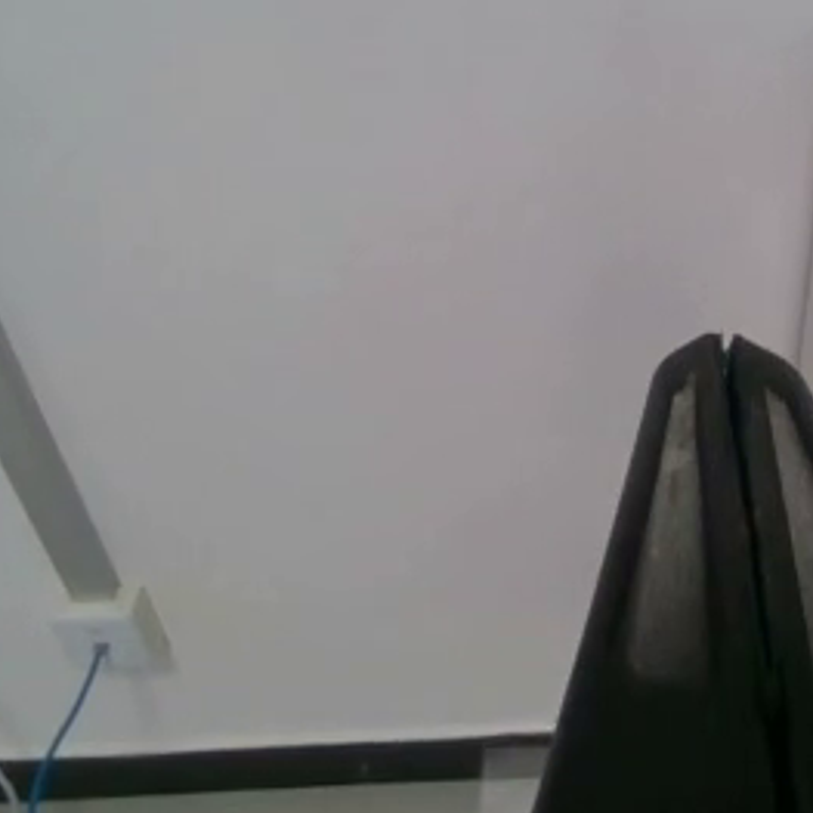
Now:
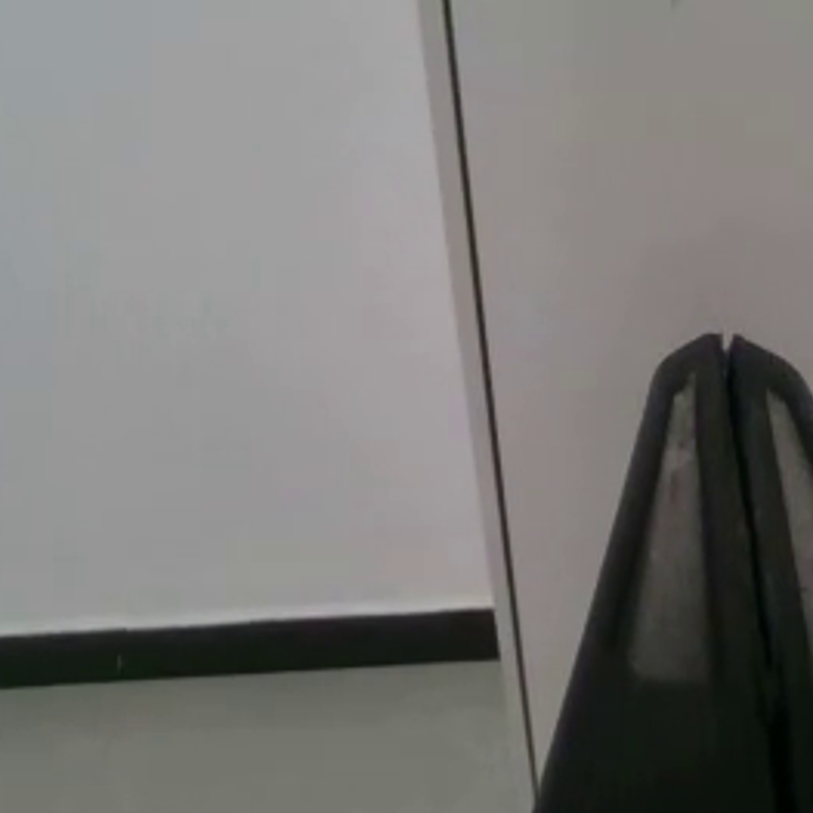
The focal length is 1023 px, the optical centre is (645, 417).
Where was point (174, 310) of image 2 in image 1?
[483, 480]
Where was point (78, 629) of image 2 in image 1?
[336, 740]
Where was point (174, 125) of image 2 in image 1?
[517, 330]
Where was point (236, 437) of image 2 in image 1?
[515, 583]
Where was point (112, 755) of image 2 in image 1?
out of view
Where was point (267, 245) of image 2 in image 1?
[579, 427]
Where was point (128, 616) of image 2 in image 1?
[383, 730]
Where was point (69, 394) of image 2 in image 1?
[372, 548]
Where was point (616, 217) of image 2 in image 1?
out of view
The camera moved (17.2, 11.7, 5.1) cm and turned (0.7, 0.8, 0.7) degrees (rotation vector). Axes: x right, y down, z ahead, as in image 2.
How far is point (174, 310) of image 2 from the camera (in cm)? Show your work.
Same point in image 1: (483, 480)
Lens distortion: small
Corrected for the turn = (483, 480) rotated by (-0.7, -0.8, -0.7) degrees = (469, 495)
Parallax in x = 469 - 174 = 295 px
Pixels from centre = 469 - 645 = -176 px
Depth = (focal length * move right - pixels from centre * move ahead) / parallax = (1023 * 17.2 - (-176) * 5.1) / 295 = (17595.6 - (-897.6)) / 295 = 18493.2 / 295 = 62.7 cm
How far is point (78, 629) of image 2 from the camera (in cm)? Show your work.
Same point in image 1: (336, 740)
Lens distortion: small
Corrected for the turn = (336, 740) rotated by (-0.7, -0.8, -0.7) degrees = (323, 759)
Parallax in x = 323 - 78 = 245 px
Pixels from centre = 323 - 645 = -322 px
Depth = (focal length * move right - pixels from centre * move ahead) / parallax = (1023 * 17.2 - (-322) * 5.1) / 245 = (17595.6 - (-1642.2)) / 245 = 19237.8 / 245 = 78.5 cm
